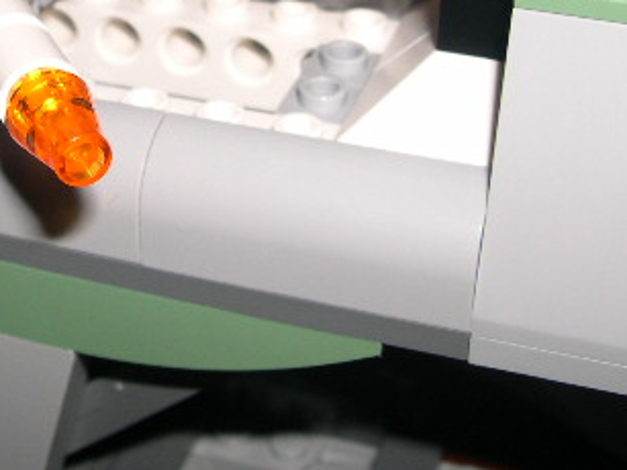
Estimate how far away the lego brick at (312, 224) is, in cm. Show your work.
Edge pixels: (140, 197), (477, 249)
True size ≈ 3.2 cm
Size in pixels = √((477 − 140)² + (249 − 197)²) = 341 px
Focal length ≈ 1430 px
Depth = focal length × true size ÷ size in pixels = 1430 × 3.2 ÷ 341 = 13.4 cm
